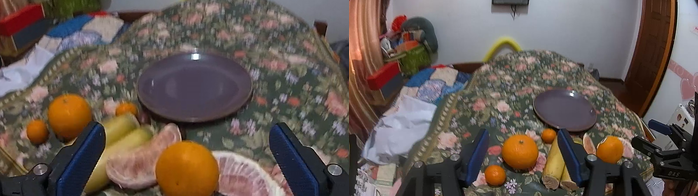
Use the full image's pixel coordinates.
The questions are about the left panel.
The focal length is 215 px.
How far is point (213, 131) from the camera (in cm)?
28.0
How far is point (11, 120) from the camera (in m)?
0.295
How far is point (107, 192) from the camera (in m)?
0.198
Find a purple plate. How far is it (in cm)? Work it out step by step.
Location: (194, 85)
Edges: (137, 90), (251, 84)
Span in pixels = √((251 − 137)² + (90 − 84)²) = 114 px
Physical span ≈ 19.0 cm
Depth = focal length × physical span / span in pixels = 215 × 19.0 / 114 = 35.8 cm
